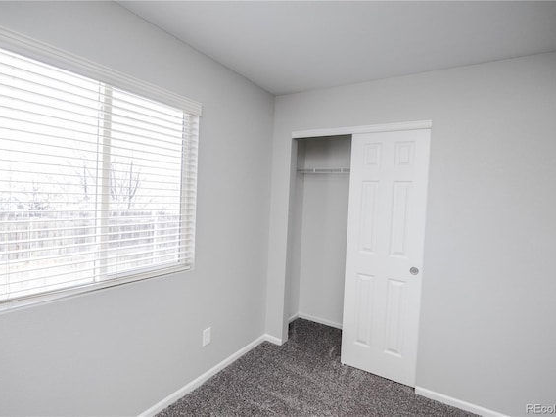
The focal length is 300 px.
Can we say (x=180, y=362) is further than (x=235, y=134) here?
No

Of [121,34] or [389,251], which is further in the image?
[389,251]

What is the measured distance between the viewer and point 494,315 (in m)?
2.16

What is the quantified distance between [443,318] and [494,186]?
1060 mm

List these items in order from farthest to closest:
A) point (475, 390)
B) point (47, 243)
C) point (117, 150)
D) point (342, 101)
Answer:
point (342, 101), point (475, 390), point (117, 150), point (47, 243)

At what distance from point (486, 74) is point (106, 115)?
259 centimetres

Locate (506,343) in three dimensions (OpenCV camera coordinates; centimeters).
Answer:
(161, 95, 212)

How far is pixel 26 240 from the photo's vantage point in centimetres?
142

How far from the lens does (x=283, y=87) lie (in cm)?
288

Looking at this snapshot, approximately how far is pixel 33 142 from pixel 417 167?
2.53 metres

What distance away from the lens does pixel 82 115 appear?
159cm

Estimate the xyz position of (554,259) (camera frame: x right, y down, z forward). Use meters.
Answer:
(1.83, 0.34, 1.99)

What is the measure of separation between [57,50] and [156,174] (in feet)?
2.70

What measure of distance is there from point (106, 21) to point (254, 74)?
123cm

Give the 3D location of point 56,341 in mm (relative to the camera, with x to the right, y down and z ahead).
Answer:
(-1120, 669, 1505)

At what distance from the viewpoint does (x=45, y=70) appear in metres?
1.46

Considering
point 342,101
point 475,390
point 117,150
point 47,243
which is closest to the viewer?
point 47,243

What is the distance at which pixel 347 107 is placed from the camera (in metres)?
2.73

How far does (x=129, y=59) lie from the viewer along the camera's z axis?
1.79 metres

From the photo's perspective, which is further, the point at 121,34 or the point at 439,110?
the point at 439,110

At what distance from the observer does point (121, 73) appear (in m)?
1.75

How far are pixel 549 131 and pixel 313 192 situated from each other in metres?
2.18

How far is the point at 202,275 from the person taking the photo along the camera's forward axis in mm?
2379
